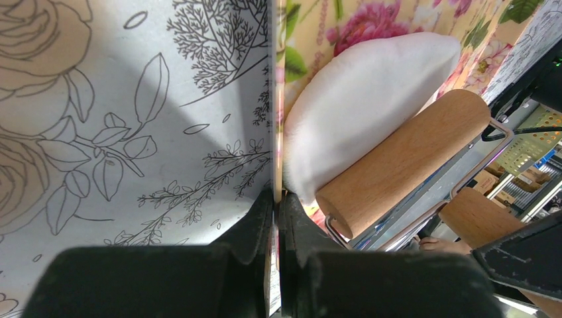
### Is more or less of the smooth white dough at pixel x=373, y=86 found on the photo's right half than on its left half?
More

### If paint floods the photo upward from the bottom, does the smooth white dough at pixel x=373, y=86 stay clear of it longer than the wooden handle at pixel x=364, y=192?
Yes

